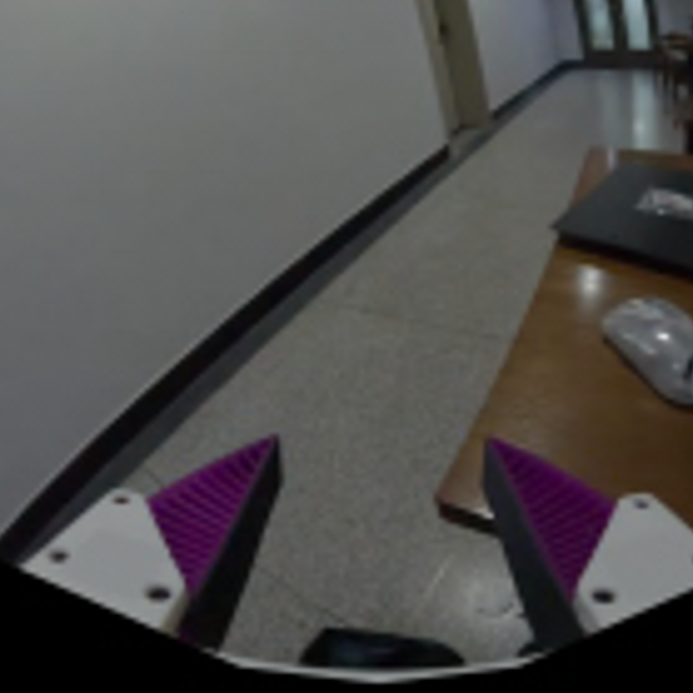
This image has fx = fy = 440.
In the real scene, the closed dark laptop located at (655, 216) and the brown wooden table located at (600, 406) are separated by 30 cm, point to point.
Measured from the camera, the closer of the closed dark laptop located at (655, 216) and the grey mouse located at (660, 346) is the grey mouse.
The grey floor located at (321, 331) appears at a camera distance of 179 cm.
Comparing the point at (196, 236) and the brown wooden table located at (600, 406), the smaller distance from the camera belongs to the brown wooden table located at (600, 406).
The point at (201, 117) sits 141 cm from the camera.
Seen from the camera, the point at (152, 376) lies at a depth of 159 cm.
